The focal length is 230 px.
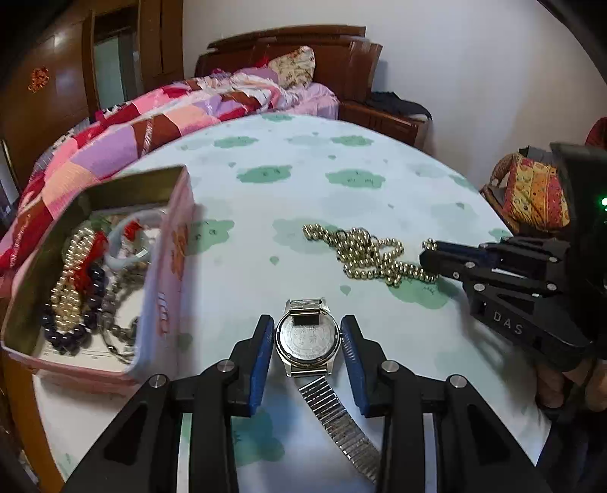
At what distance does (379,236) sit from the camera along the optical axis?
20.1 cm

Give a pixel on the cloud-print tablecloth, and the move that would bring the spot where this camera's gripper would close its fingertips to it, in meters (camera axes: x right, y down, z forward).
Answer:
(341,159), offset (0.049, -0.173, 0.163)

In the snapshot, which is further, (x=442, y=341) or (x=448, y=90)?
(x=448, y=90)

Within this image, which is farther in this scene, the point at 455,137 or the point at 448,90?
the point at 455,137

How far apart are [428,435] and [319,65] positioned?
1.858m

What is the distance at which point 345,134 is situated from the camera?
0.356 metres

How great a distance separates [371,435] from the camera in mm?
96

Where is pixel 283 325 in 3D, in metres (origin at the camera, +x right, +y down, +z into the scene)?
(-0.012, 0.035, 0.123)

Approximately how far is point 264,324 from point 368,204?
0.572 feet

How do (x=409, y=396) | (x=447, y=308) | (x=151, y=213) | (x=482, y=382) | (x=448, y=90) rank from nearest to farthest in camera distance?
(x=409, y=396) < (x=482, y=382) < (x=447, y=308) < (x=151, y=213) < (x=448, y=90)

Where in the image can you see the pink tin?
(167,273)

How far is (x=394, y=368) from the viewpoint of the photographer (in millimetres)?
75

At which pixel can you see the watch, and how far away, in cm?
(307, 337), 12.0 cm

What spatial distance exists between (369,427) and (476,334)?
0.106m

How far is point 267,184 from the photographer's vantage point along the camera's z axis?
24.6 cm

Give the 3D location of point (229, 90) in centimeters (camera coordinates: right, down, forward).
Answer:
(-41.4, -92.2, 96.2)

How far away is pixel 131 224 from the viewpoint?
0.164m

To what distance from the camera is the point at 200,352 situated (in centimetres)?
12.5

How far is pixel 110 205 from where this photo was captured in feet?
0.639

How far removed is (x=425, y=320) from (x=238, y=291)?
13.3cm
